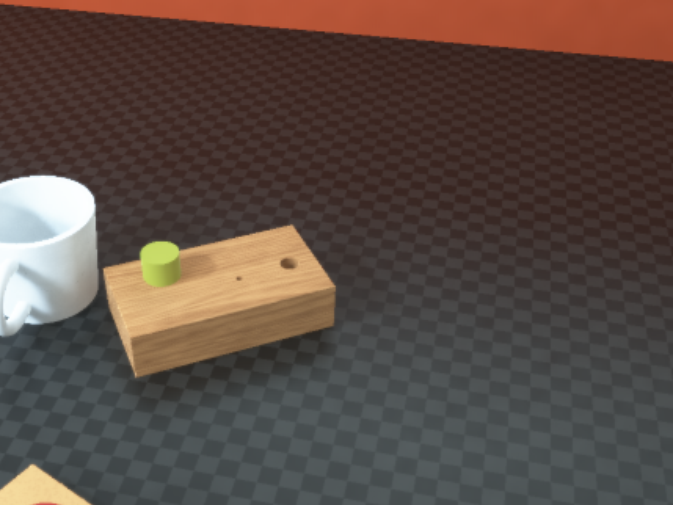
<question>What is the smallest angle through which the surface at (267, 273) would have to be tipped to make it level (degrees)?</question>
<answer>0 deg</answer>
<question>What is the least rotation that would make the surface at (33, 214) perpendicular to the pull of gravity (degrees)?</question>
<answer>85 deg</answer>
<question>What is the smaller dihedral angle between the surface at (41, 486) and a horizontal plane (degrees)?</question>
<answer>0 deg</answer>
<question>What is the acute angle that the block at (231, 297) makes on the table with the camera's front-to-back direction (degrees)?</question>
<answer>64 deg</answer>
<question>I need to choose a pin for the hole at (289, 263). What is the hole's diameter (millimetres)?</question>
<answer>13 mm</answer>
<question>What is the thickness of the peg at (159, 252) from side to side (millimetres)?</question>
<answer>26 mm</answer>
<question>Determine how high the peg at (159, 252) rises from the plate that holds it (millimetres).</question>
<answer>19 mm</answer>
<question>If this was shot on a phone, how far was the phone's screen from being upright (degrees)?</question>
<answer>37 deg</answer>
